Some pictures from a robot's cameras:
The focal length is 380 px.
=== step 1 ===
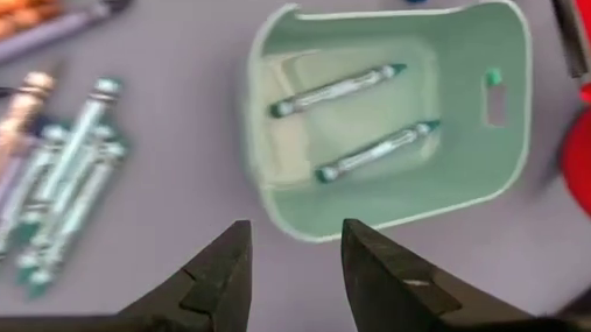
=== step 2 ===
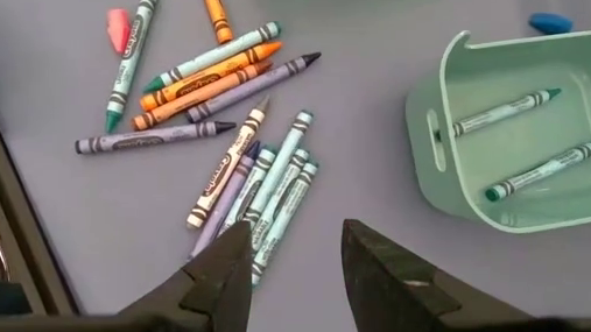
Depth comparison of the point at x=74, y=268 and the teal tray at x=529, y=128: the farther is the teal tray at x=529, y=128.
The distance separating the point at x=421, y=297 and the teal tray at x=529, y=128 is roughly 23.9 cm.
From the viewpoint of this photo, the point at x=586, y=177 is 26.2 cm away.
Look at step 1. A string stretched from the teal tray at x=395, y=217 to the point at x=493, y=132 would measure 8.8 cm.
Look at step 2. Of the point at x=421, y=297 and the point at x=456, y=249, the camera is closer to the point at x=421, y=297.
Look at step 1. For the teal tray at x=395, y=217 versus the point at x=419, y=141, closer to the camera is the teal tray at x=395, y=217.
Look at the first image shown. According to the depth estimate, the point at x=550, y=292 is 34.7 cm from the camera.
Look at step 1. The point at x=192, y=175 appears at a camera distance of 20.5 cm.
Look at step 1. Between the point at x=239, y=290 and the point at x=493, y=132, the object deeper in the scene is the point at x=493, y=132.
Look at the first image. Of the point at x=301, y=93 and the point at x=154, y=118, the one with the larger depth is the point at x=301, y=93.
